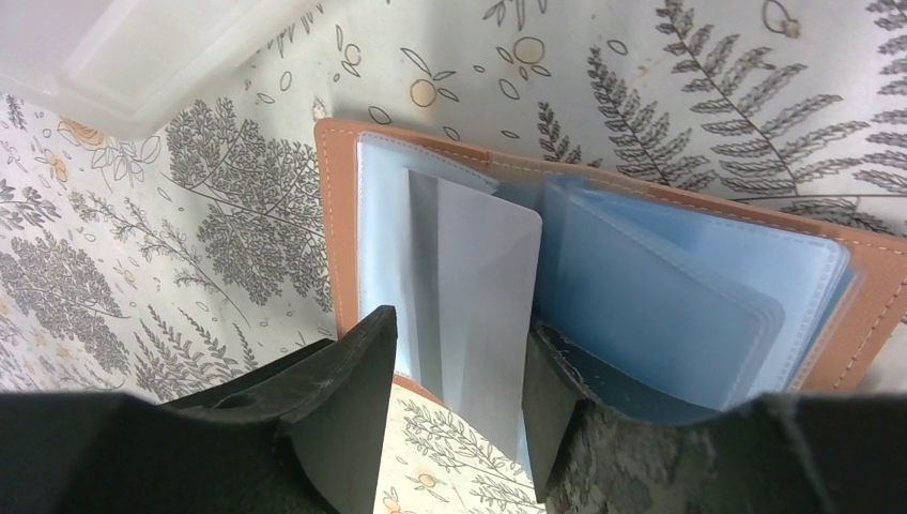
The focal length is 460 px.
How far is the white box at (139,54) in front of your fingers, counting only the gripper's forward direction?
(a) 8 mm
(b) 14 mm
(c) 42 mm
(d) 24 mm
(c) 42 mm

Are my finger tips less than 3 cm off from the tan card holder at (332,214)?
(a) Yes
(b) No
(b) No

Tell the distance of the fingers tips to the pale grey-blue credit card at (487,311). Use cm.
1.7 cm

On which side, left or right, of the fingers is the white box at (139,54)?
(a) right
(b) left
(b) left

